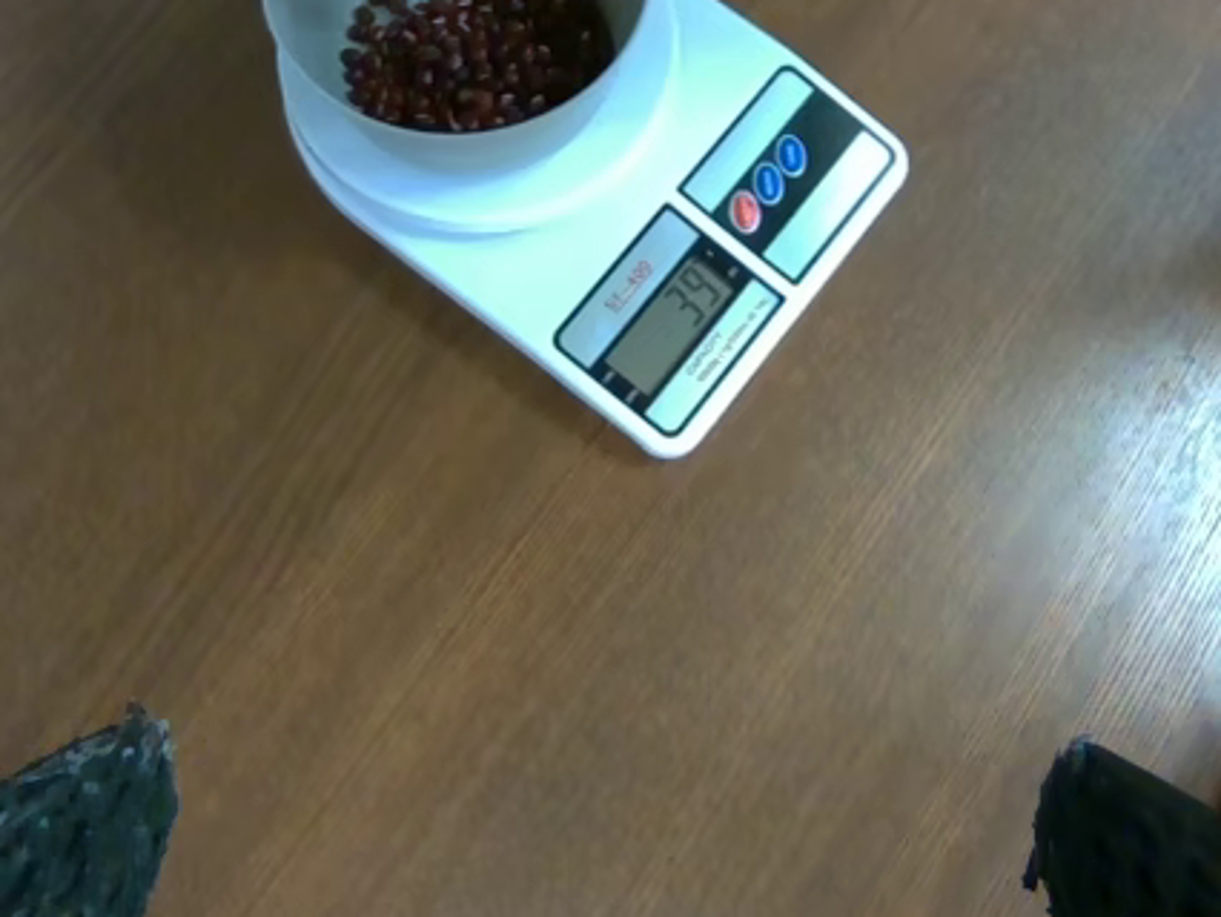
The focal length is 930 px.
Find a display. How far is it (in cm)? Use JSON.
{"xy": [692, 299], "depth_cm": 33.3}
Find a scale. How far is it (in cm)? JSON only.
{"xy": [640, 253], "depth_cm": 33.3}
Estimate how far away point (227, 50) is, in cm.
37.3
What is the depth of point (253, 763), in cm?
31.4
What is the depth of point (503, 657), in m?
0.323
